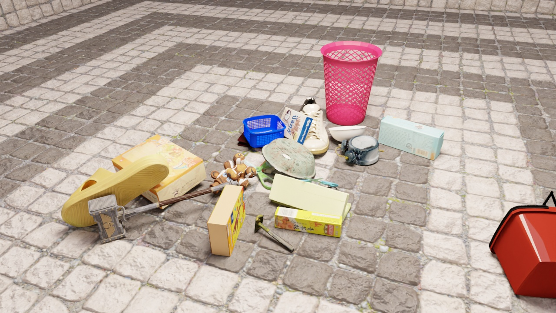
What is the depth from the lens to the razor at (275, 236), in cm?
85.7
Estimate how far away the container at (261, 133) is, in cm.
117.1
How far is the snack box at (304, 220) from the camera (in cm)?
88.1
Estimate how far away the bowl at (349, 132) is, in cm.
117.7
